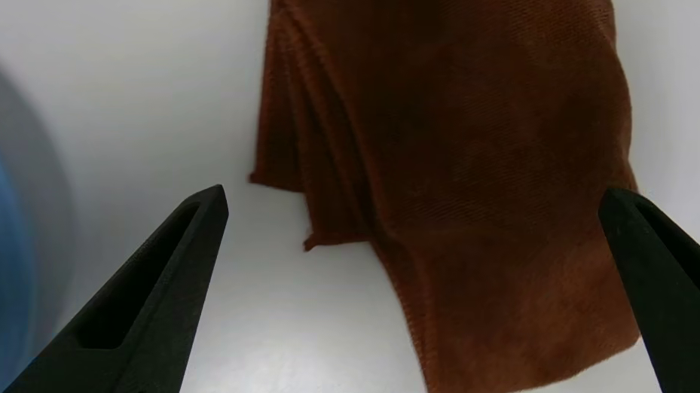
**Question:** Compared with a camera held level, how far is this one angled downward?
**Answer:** 83 degrees

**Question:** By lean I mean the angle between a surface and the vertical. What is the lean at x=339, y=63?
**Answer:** 86 degrees

